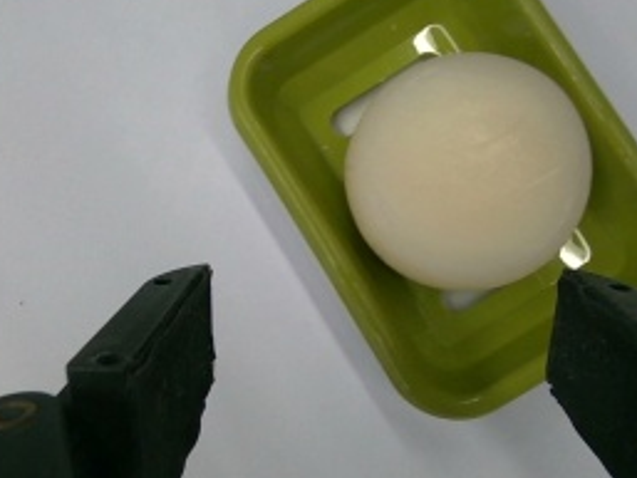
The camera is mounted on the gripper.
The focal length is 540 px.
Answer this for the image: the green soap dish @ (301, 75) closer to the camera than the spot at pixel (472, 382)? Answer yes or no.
no
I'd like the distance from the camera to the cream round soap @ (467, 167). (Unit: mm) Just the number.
138
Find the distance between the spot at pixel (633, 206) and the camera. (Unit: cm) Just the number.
15.5
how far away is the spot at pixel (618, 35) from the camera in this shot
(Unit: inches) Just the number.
7.1
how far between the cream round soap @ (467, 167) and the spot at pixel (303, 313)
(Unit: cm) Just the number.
7.9
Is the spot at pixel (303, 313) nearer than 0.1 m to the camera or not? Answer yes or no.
no
